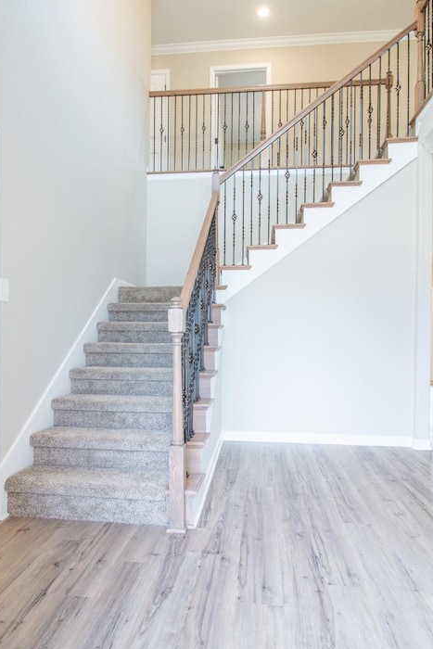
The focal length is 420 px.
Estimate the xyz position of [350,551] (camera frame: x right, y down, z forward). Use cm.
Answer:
(67, 113, 203)

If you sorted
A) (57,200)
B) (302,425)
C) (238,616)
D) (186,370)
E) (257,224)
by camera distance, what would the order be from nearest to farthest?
1. (238,616)
2. (186,370)
3. (57,200)
4. (302,425)
5. (257,224)

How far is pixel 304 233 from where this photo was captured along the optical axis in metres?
3.98

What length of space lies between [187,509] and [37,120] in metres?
2.61

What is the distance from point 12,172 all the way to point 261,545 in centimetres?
251

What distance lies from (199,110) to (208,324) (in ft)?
15.3

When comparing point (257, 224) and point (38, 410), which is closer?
point (38, 410)

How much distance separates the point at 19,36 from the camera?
2545mm

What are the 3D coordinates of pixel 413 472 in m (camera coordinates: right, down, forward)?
(1.53, 1.15, 3.20)

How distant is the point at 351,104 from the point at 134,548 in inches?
254

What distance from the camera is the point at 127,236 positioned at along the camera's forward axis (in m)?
4.58

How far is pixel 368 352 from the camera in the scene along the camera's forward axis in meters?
3.94

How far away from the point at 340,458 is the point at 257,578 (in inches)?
76.2

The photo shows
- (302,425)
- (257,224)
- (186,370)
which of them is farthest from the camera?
(257,224)

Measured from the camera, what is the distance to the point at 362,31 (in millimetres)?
6489

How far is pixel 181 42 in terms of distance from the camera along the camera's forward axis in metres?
6.64

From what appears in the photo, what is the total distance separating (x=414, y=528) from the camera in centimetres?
228

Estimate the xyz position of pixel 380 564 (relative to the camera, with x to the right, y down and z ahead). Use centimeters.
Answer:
(77, 113, 191)

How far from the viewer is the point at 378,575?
5.98ft

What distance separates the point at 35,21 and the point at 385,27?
5.78 m

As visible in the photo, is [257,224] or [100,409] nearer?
[100,409]

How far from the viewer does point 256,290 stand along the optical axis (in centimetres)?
406

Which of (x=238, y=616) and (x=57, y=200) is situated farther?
(x=57, y=200)
